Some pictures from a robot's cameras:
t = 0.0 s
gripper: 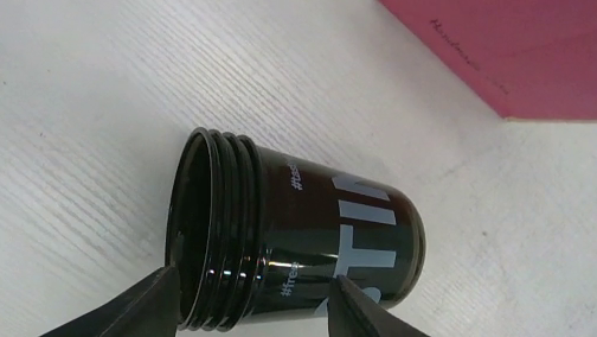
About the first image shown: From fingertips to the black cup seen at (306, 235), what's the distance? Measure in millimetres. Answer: ~40 mm.
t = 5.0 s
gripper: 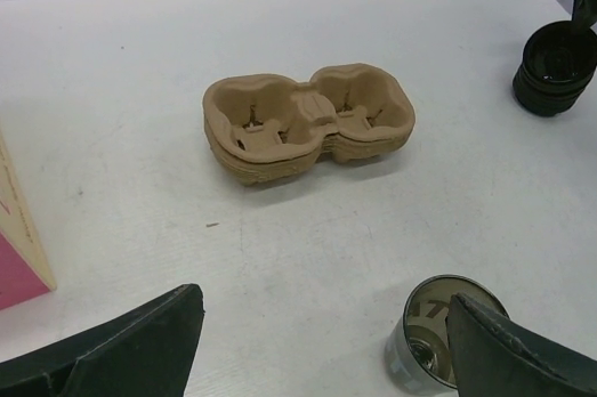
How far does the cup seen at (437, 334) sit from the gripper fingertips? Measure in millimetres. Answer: ~276 mm.
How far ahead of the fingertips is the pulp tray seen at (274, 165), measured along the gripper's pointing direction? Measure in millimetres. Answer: ~232 mm.
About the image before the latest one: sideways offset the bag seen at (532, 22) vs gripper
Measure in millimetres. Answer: 109 mm to the right.
